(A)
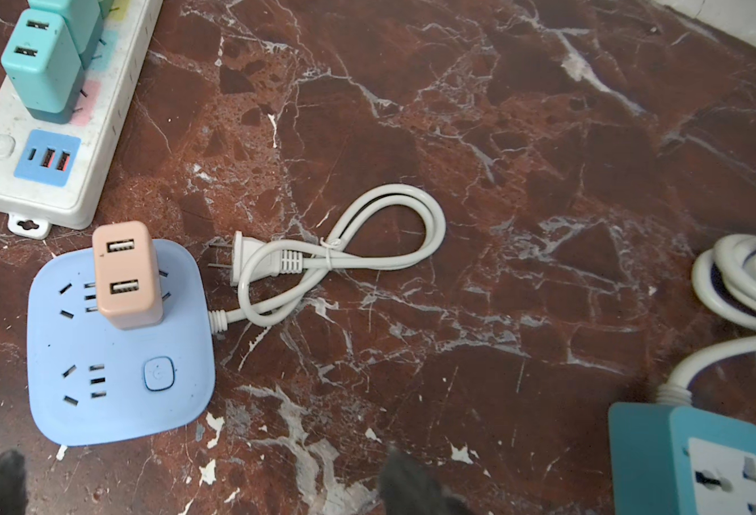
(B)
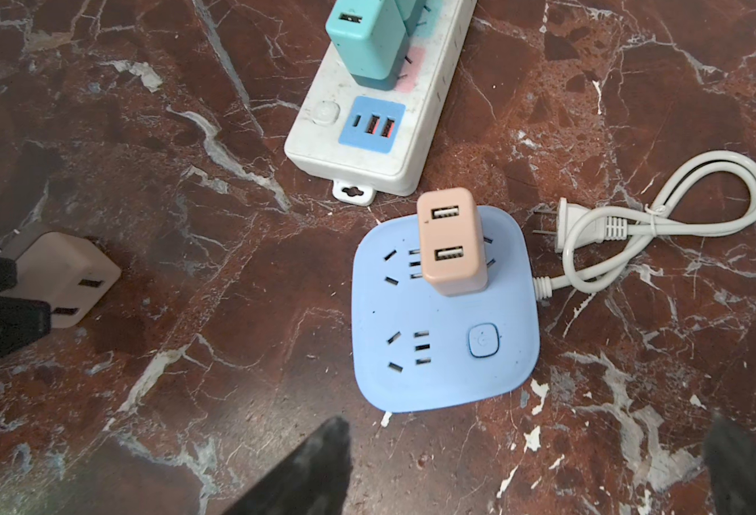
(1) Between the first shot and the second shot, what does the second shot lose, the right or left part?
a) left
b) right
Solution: b) right
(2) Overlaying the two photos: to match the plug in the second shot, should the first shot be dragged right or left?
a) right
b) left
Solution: a) right
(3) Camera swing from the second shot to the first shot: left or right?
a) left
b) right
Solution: b) right
